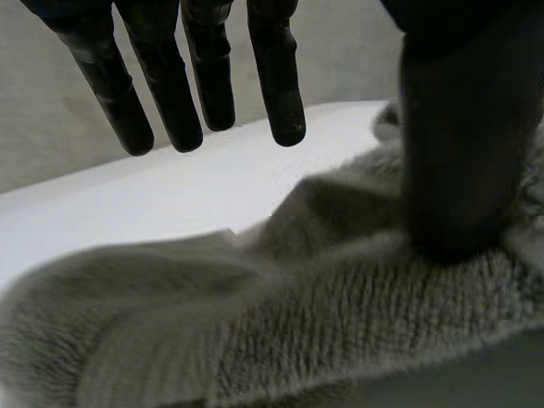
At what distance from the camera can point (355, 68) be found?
109.6 centimetres

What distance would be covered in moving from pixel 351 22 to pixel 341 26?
2.04 inches

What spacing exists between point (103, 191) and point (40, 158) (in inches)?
7.74

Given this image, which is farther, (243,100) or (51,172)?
(243,100)

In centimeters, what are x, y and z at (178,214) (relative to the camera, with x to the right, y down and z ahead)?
(-9.1, 1.0, 35.5)

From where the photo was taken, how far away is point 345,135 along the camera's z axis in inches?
21.61

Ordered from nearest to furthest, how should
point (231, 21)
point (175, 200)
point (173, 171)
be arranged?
point (175, 200) → point (173, 171) → point (231, 21)

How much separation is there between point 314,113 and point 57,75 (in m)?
0.504

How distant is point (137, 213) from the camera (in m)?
0.376

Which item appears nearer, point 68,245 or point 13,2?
point 68,245

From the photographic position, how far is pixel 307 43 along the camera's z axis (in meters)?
0.943

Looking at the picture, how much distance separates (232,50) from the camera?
79.7 centimetres

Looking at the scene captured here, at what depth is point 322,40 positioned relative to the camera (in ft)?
3.221

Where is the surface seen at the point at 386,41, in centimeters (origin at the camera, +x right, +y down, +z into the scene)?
(37.6, -53.3, 118.3)

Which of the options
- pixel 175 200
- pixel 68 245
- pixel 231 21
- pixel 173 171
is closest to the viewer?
pixel 68 245

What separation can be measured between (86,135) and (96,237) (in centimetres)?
37.1

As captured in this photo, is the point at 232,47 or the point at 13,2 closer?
the point at 13,2

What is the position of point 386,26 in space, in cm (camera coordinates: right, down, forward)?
(37.1, -57.4, 116.8)

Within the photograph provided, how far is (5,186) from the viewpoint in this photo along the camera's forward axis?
22.08 inches

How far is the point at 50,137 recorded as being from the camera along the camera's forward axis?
23.33 inches

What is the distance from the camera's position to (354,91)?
43.78 inches

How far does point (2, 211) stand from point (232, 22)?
1.894 feet

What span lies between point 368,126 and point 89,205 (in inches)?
16.53
